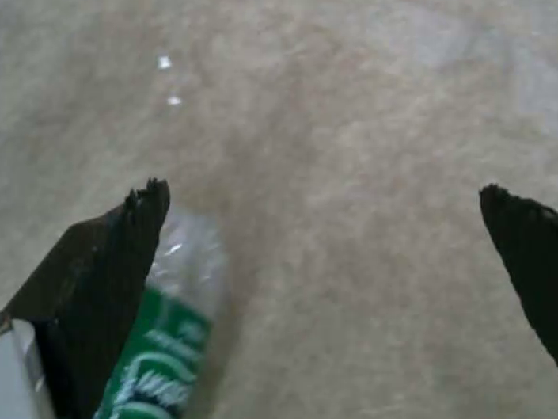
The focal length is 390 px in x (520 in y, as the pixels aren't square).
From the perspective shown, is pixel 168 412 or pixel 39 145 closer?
pixel 168 412

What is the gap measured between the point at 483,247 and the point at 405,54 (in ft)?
0.432

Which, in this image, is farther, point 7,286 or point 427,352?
point 7,286

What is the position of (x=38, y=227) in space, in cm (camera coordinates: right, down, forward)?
(-16.4, 0.9, 27.0)

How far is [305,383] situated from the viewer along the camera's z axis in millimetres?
220

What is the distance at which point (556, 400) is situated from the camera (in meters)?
0.205

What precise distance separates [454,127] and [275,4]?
0.170 meters

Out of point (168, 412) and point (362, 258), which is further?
point (362, 258)

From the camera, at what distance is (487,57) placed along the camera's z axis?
0.297 metres

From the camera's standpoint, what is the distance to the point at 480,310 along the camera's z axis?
8.88 inches

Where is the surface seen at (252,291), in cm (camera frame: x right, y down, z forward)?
(-1.6, 3.8, 24.3)

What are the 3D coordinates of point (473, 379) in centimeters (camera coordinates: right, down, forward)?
(10.9, 7.1, 21.2)

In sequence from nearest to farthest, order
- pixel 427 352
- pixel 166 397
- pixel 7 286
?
pixel 166 397, pixel 427 352, pixel 7 286

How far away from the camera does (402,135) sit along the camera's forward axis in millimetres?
276

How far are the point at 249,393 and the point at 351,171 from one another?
12.8 centimetres

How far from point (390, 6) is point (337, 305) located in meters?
0.206

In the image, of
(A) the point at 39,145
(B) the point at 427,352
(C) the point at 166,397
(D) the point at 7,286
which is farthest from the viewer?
(A) the point at 39,145

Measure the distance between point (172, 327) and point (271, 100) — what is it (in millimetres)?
157

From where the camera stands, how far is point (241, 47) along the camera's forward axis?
1.044ft

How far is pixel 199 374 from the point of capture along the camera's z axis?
22.9cm

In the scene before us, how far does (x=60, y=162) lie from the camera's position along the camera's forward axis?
28.8 cm

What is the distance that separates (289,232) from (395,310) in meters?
0.076

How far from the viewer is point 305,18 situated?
32.6 centimetres
